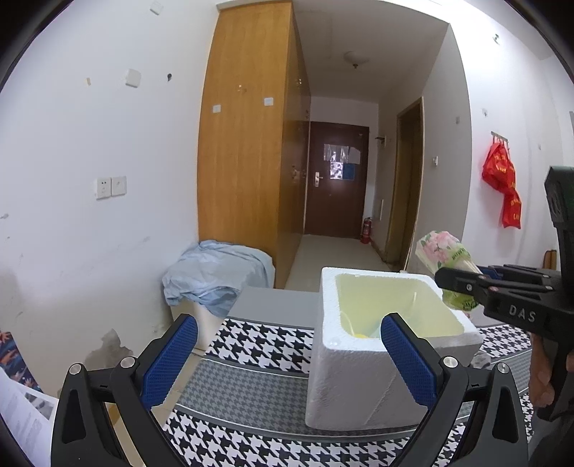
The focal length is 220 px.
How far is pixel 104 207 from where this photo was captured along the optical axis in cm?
66.9

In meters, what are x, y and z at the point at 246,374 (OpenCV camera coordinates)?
(-0.066, 0.198, 0.307)

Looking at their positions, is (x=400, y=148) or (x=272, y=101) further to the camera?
(x=400, y=148)

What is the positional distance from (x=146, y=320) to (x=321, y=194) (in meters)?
3.38

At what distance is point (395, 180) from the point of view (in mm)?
2509

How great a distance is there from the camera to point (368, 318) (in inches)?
12.64

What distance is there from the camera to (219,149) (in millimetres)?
1319

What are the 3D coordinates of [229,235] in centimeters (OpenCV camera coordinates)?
(-41.3, -10.3, 150.3)

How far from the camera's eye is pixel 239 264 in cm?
128.5

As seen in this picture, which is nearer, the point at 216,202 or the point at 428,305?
the point at 428,305

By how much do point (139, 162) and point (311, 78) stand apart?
9.585 feet

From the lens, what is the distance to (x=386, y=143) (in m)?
2.84

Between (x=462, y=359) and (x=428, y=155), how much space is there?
6.878 ft

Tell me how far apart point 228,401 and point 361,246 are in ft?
11.46

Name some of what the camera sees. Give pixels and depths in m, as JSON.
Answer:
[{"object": "houndstooth cloth", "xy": [258, 345], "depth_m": 0.378}, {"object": "pack", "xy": [443, 248], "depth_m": 0.162}, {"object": "white foam box", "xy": [359, 377], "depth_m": 0.169}]

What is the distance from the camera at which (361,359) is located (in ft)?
0.53

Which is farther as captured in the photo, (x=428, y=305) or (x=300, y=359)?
(x=300, y=359)

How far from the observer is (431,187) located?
1.61 meters
